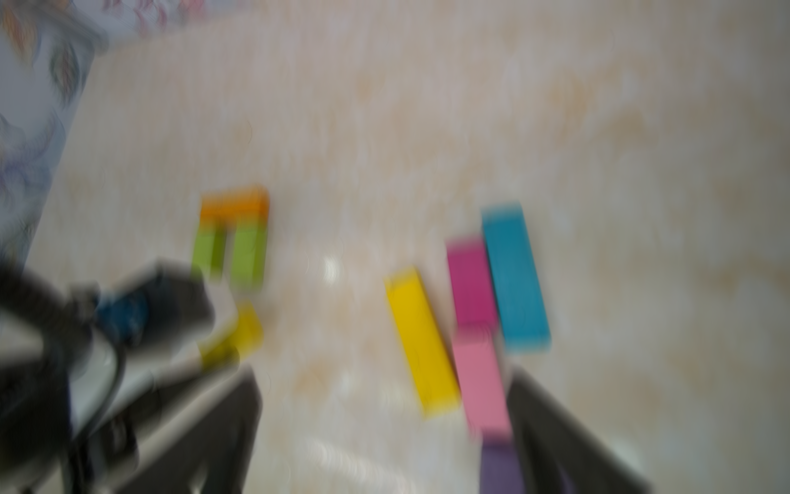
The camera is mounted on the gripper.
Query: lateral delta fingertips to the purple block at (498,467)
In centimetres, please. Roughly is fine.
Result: 7 centimeters to the right
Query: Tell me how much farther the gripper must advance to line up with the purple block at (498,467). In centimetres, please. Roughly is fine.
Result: 4 centimeters
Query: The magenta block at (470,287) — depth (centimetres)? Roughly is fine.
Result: 21 centimeters
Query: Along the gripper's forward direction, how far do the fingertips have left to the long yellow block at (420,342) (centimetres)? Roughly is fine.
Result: 10 centimeters
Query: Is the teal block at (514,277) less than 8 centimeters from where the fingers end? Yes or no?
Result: No
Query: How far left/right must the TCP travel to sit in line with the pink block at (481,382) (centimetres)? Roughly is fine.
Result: 7 centimeters to the right
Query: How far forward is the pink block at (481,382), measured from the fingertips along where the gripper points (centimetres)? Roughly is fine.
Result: 7 centimeters
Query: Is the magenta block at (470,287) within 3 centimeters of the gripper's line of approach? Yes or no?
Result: No
